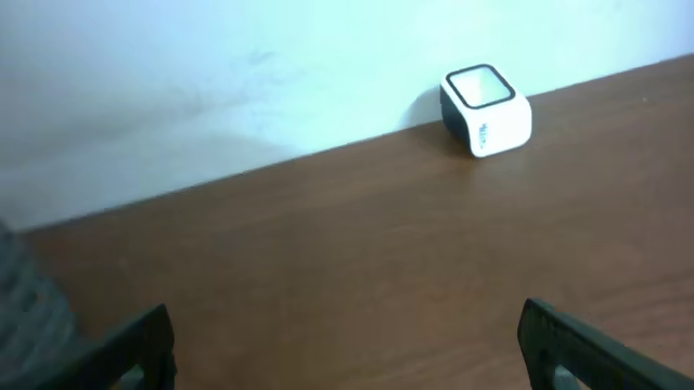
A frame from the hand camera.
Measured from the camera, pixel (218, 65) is 506 millimeters away.
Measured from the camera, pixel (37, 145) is 536 millimeters away.
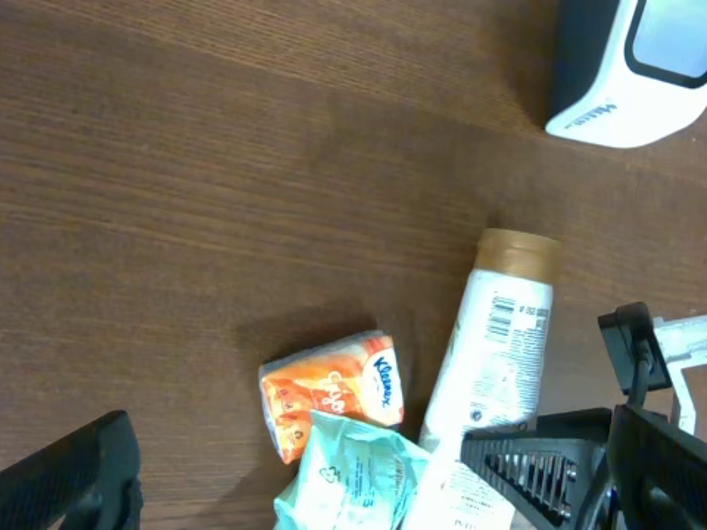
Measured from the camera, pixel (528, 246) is 278 millimeters away.
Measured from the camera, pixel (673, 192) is 364 millimeters away.
